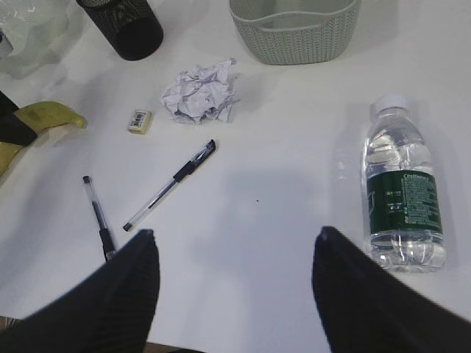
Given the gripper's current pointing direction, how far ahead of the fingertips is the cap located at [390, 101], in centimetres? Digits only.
26.7

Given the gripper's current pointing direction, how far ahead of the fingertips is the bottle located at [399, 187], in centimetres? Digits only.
18.1

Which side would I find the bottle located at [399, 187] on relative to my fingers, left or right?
right

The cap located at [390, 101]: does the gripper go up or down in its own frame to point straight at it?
down

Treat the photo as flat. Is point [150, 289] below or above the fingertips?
below

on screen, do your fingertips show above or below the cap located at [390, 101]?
below

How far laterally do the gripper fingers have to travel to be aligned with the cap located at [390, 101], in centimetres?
right: 16.8

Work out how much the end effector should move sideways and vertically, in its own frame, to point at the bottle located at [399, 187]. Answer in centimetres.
right: 15.1, then down: 8.1

